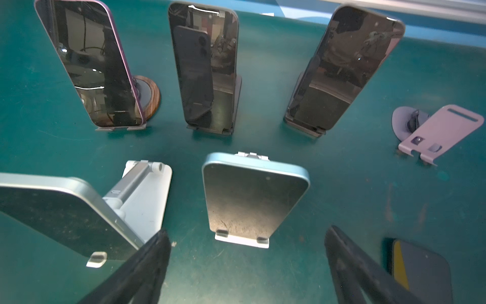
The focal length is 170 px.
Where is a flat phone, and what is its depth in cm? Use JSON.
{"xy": [423, 268], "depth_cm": 22.7}
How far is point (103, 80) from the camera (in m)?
0.224
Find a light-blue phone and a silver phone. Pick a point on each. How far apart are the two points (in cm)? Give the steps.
Light-blue phone: pixel (252, 194), depth ≈ 12.8 cm
Silver phone: pixel (60, 218), depth ≈ 12.2 cm
Difference across the image ≈ 13.8 cm
Depth difference = 12.8 - 12.2 = 0.6 cm
Distance = √(difference across the image² + depth difference²) = √(13.8² + 0.6²) = 13.8 cm
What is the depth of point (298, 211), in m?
0.246
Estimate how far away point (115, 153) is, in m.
0.265
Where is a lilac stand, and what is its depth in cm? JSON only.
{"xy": [441, 131], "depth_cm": 25.6}
